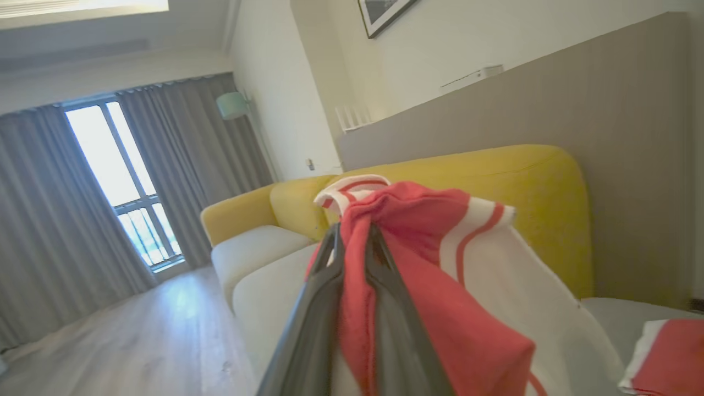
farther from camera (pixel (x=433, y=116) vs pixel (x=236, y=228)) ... Pixel (x=236, y=228)
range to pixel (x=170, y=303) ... 2.25 meters
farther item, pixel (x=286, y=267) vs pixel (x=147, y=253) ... Pixel (x=147, y=253)
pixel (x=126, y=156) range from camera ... 2.88 meters
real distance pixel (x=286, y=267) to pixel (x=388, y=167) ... 0.65 meters
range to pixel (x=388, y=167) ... 1.13 meters
